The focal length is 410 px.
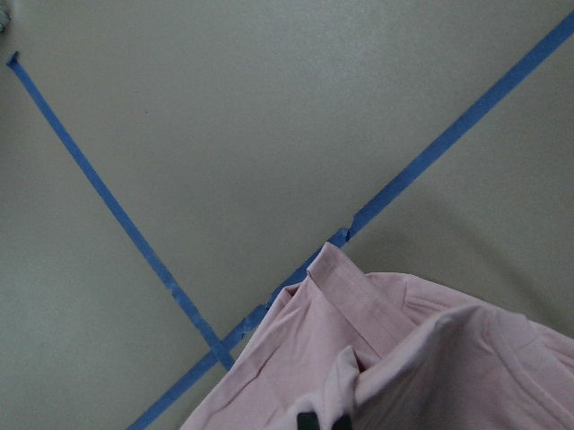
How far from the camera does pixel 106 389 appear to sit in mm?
333

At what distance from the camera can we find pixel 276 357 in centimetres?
28.4

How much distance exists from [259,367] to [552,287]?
18.9 centimetres

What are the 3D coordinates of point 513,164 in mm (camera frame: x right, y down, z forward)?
(134, -29, 246)

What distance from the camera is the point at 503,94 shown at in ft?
0.823

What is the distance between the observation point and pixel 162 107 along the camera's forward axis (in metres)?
0.336

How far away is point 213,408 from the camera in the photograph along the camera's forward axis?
297mm

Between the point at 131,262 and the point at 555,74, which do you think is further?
the point at 131,262

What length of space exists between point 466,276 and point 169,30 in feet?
0.963

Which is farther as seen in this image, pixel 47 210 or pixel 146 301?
pixel 47 210

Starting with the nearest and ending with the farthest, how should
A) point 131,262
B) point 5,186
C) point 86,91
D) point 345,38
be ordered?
point 345,38 < point 131,262 < point 86,91 < point 5,186

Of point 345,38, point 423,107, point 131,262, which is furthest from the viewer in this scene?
point 131,262

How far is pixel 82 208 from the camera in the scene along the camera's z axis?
0.356 metres

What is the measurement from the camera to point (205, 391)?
0.302 meters

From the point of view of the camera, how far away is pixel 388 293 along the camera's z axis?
10.42 inches

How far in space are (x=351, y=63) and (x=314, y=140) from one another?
0.058 m

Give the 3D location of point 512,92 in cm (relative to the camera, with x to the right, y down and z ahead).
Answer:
(13.5, -7.3, 24.9)

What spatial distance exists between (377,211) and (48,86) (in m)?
0.322

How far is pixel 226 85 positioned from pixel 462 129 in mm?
172

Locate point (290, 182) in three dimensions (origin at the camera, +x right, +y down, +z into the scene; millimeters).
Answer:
(1, -22, 293)

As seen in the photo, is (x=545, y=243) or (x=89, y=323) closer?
(x=545, y=243)

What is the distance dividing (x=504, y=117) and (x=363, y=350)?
168 mm

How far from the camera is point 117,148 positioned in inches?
13.71
